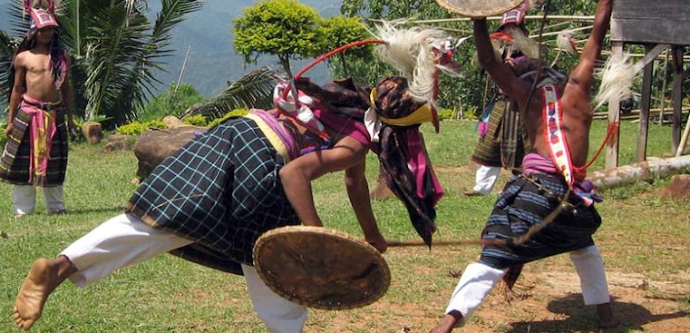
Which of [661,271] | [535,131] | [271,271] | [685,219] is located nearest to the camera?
[271,271]

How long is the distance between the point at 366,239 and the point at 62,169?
5.85 meters

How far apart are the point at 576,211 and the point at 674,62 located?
750 centimetres

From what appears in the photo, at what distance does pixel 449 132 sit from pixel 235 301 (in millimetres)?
10375

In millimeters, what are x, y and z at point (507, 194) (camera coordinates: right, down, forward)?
(911, 158, 5507)

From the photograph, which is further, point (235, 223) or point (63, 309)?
point (63, 309)

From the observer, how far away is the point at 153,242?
15.3ft

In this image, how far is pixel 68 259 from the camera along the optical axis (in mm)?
4615

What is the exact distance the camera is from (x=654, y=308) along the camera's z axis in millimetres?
6283

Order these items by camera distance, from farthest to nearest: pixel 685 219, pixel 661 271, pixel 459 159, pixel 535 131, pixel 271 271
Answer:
pixel 459 159 → pixel 685 219 → pixel 661 271 → pixel 535 131 → pixel 271 271

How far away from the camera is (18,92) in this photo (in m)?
9.79

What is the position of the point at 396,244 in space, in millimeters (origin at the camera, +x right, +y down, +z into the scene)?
(263, 396, 4990)

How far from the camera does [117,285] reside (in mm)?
6586

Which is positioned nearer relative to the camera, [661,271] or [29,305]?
[29,305]

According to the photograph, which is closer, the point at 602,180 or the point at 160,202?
the point at 160,202

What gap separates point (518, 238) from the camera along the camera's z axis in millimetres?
5371

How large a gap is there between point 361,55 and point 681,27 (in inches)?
346

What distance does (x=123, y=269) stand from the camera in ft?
23.1

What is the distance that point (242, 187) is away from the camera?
4.55 metres

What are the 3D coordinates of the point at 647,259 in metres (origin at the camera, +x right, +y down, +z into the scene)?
(2.33, 0.71, 7.54)

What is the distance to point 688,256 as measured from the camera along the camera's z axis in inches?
302

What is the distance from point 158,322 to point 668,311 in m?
3.18

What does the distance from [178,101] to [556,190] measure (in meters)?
16.9
